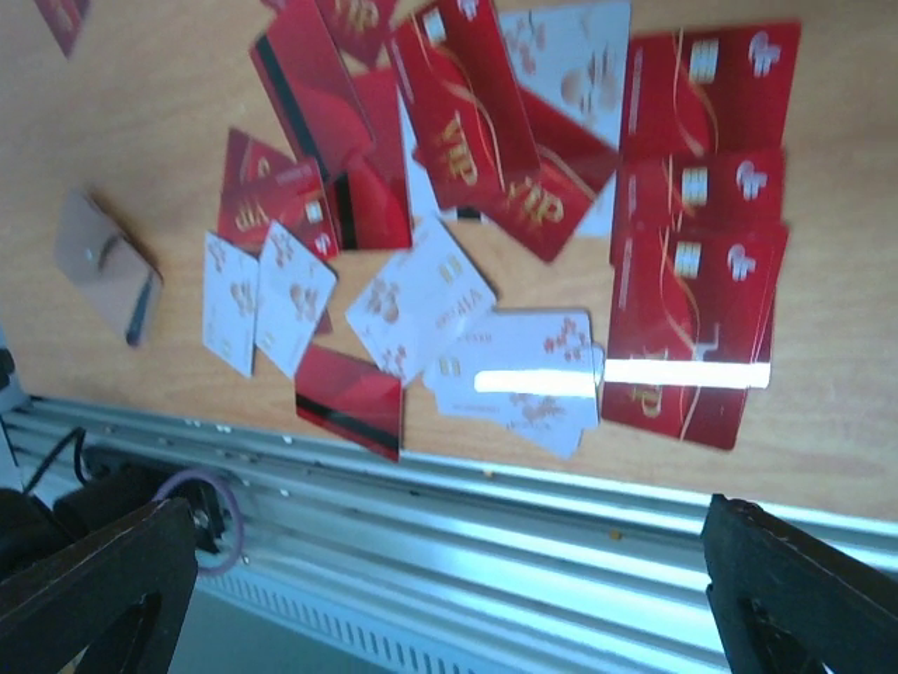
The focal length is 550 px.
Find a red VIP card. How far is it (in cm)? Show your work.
Pixel: (706, 91)
Edge pixels: (706, 30), (717, 150)
Size in pixels = √((717 - 706)² + (150 - 30)²) = 121 px
Actual size ≈ 4.0 cm
Distance = focal length × actual size / size in pixels = 550 × 4.0 / 121 = 18.2 cm
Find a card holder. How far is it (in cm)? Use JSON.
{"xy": [94, 253], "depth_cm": 40.1}
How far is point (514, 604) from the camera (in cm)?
29.9
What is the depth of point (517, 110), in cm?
22.6
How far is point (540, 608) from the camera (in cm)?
29.0
